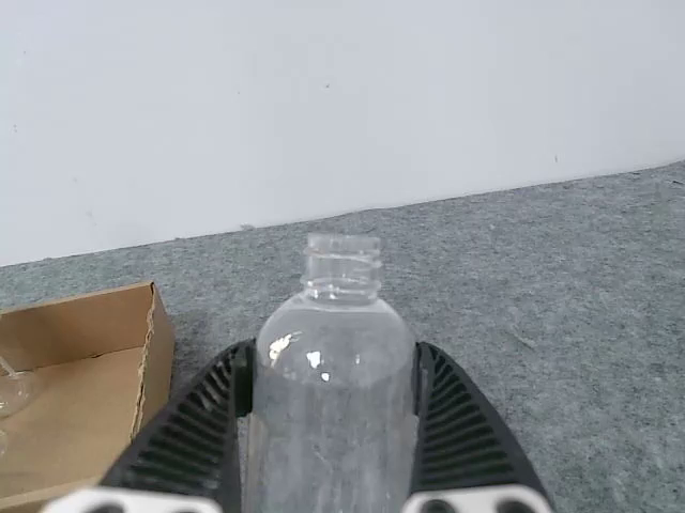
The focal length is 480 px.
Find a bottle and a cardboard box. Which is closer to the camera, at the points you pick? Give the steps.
Bottle: at (310, 392), depth ~ 11.2 cm
Cardboard box: at (99, 350), depth ~ 33.2 cm
Depths: 11.2 < 33.2
Answer: bottle
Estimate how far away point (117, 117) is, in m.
0.427
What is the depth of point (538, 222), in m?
0.377
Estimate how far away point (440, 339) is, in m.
0.297
